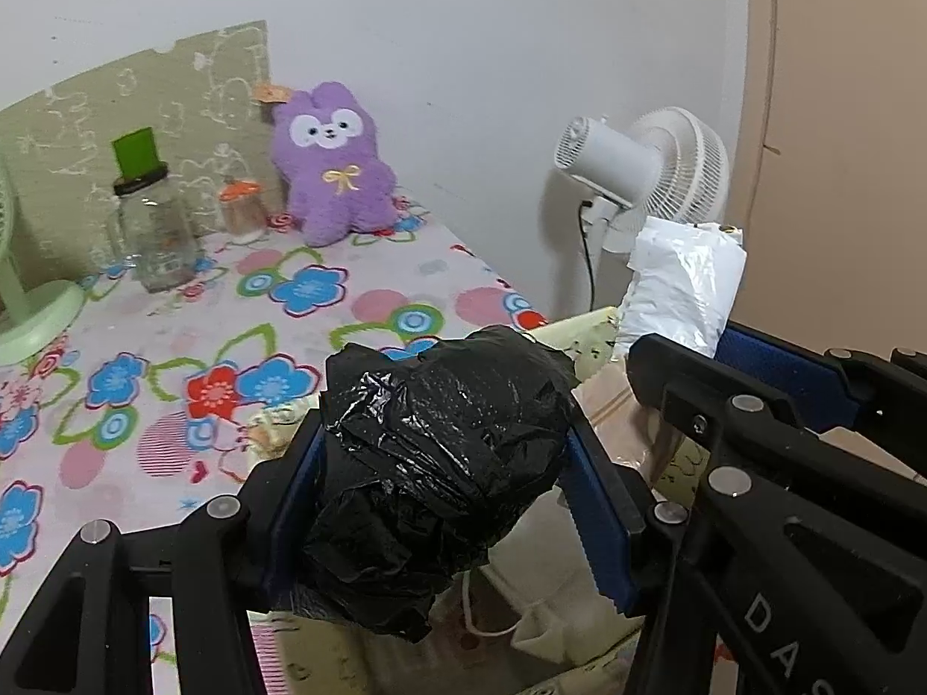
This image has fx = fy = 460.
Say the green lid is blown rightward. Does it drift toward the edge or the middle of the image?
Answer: the middle
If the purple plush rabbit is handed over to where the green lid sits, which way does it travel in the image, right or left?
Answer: left
